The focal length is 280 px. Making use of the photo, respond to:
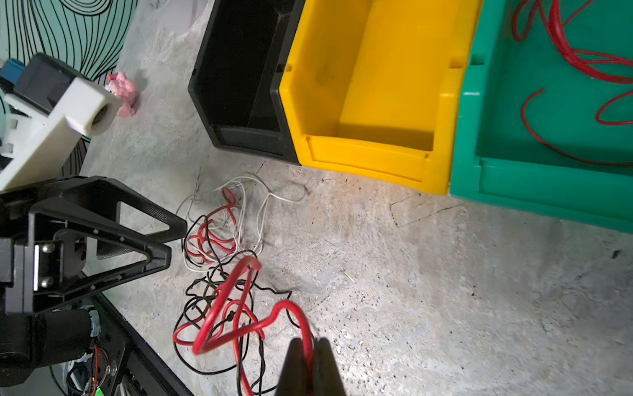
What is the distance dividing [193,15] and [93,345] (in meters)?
0.471

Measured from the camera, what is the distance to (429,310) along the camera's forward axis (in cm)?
20.4

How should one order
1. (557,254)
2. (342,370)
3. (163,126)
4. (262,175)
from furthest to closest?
1. (163,126)
2. (262,175)
3. (342,370)
4. (557,254)

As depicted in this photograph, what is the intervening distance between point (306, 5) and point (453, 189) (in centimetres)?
16.3

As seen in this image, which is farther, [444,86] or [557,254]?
[557,254]

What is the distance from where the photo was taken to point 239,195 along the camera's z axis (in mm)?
318

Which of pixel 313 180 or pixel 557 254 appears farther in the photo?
pixel 313 180

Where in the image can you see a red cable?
(239,288)

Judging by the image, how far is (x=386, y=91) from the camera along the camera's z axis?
0.811 ft

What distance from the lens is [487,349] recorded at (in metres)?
0.184

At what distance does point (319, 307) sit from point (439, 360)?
0.095m

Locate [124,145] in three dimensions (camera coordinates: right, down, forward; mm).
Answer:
(-335, -85, 479)

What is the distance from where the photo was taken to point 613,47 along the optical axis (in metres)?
0.176

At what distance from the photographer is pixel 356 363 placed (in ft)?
0.729

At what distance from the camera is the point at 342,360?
227 mm

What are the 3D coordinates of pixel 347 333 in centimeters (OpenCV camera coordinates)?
(2.5, 10.1, 22.9)

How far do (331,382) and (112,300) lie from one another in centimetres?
46.1

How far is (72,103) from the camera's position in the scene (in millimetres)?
175
